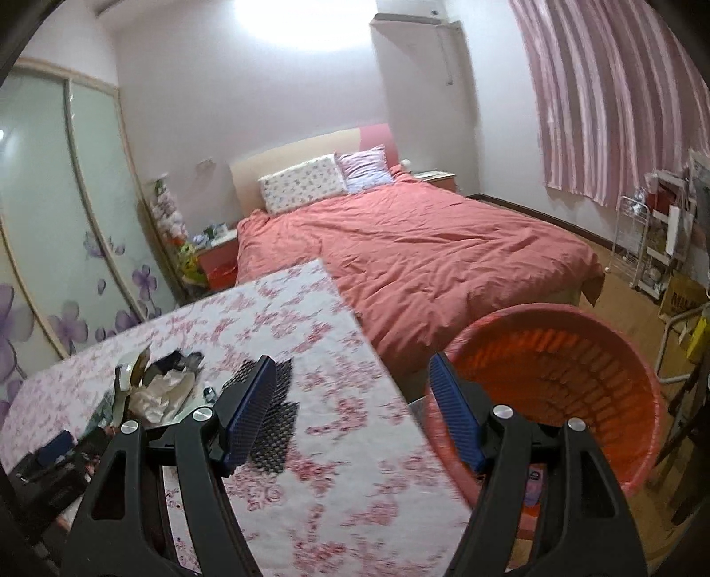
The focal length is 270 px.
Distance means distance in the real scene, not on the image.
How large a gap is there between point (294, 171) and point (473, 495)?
7.484 ft

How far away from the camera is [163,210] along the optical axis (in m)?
1.823

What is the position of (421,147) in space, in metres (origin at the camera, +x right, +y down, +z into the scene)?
(0.677, -1.442, 2.470)

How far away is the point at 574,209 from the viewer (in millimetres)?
1767

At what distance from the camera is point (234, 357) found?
0.331 m

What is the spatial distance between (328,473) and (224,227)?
7.571ft

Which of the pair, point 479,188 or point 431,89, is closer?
point 431,89

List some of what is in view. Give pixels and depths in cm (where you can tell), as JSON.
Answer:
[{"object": "orange basket", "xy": [621, 400]}, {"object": "bed", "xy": [422, 249], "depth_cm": 108.0}, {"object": "trash", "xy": [155, 391], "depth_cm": 23.8}, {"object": "table", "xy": [337, 488], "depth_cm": 17.1}, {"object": "black mesh sheet", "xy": [271, 426]}]

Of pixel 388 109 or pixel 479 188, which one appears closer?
pixel 388 109

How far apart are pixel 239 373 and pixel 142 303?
1.884m

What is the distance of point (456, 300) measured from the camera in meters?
0.728

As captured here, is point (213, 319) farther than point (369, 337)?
No

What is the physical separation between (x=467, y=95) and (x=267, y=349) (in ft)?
10.845

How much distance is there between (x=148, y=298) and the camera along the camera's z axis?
166.3 centimetres

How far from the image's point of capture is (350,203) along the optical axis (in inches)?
75.96

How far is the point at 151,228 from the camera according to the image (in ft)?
6.370

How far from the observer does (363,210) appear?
1.725 metres

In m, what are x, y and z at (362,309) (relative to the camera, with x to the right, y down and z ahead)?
(0.020, 0.056, 0.773)
